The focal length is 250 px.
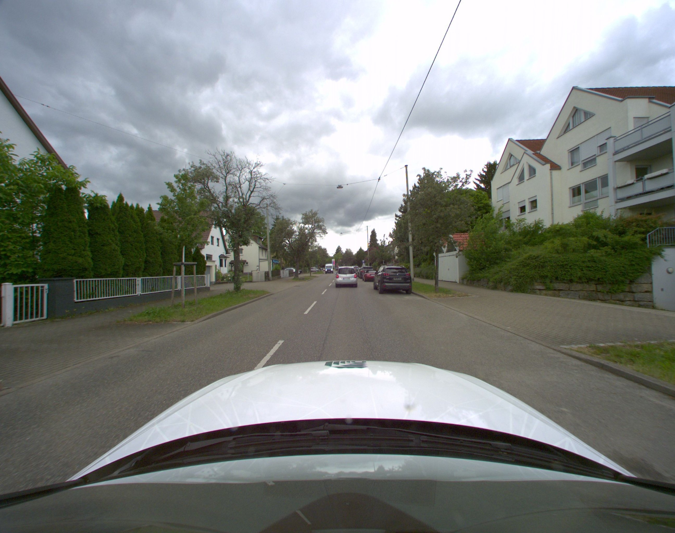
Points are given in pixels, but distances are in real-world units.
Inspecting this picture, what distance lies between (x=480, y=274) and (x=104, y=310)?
18.7 metres

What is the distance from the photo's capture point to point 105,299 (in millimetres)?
9753

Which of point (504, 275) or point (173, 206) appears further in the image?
point (504, 275)

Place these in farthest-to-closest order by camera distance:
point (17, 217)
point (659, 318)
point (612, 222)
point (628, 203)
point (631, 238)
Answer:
point (628, 203), point (612, 222), point (631, 238), point (17, 217), point (659, 318)

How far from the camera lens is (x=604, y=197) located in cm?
1584

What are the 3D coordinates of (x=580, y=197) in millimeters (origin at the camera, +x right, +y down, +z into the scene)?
(16621, -4653, 17654)

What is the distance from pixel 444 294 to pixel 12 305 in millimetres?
15476

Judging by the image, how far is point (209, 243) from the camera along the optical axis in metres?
9.50

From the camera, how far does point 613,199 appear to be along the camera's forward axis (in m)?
14.4

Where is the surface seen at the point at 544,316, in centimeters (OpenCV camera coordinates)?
(577, 144, 719)

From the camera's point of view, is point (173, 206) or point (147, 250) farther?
point (147, 250)

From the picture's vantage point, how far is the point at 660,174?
1231 centimetres

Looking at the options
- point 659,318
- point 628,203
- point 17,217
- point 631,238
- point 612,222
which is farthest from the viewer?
point 628,203

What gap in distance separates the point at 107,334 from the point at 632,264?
19.9m

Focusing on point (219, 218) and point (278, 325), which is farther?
point (219, 218)

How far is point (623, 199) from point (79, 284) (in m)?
26.2

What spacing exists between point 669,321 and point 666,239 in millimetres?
10421

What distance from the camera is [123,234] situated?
1076 centimetres

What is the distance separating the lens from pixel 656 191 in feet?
41.1

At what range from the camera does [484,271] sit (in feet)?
52.5

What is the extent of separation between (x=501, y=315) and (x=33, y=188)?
15.0 meters

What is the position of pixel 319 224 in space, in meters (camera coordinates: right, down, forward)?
(-3.06, -5.35, 33.54)

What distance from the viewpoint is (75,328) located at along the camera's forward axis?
273 inches
